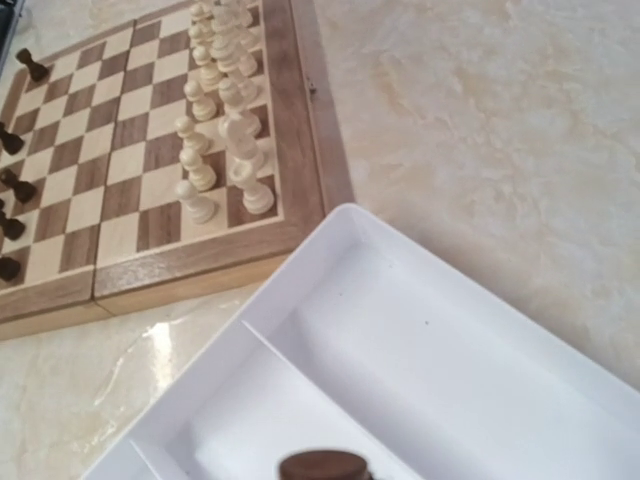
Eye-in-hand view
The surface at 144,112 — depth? around 359 millimeters
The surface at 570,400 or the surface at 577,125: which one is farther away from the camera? the surface at 577,125
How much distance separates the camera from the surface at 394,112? around 331 millimeters
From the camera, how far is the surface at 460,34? around 354 millimeters
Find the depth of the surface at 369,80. around 352 millimeters
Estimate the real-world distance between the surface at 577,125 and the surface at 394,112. around 117 millimeters
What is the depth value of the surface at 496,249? around 264 millimeters
